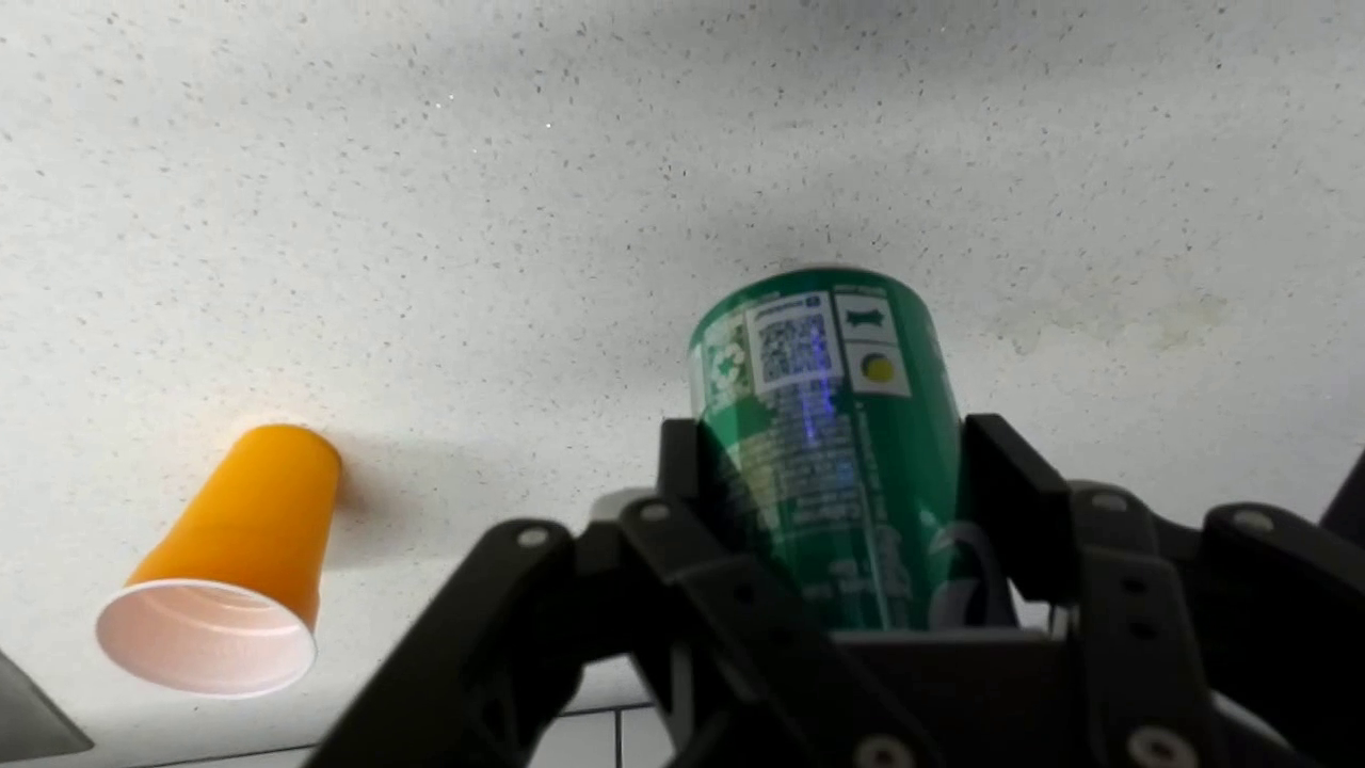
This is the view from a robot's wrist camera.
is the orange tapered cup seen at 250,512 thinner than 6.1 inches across yes
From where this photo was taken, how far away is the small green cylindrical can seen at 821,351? The depth is 15.1 centimeters.
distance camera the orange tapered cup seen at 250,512 Looks like 37.0 centimeters.
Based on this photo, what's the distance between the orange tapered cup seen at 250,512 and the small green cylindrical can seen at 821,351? 32.8 centimeters or so.
